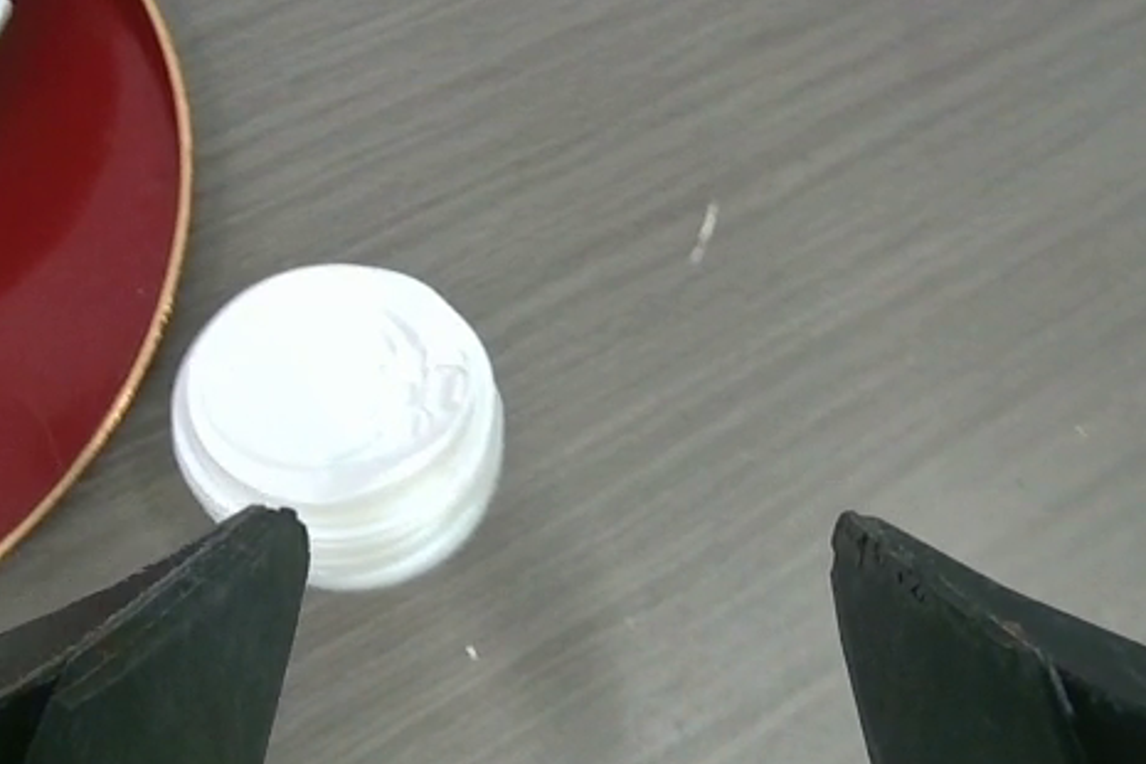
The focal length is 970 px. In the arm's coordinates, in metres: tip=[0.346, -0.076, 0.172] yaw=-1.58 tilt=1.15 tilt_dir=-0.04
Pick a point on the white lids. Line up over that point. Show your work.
White lids: at (338, 420)
Spot straight below the gripper: (534, 603)
Error right in the image ≈ -0.055 m
Error up in the image ≈ 0.045 m
Image right, in the arm's axes = (cos(yaw), sin(yaw)) = (cos(-1.58), sin(-1.58)) = (-0.009, -1.000)
Image up, in the arm's axes = (-sin(yaw), cos(yaw)) = (1.000, -0.009)
Move = error right × image right + error up × image up = -0.055 × (-0.009, -1.000) + 0.045 × (1.000, -0.009) = (0.045, 0.055) m
Target = tip + move = (0.346, -0.076) + (0.045, 0.055) = (0.391, -0.021) m
Distance to move = √(0.045² + 0.055²) = 0.071 m
Lined up to begin with (within 0.02 m)? 0.071 ≥ 0.02, so no
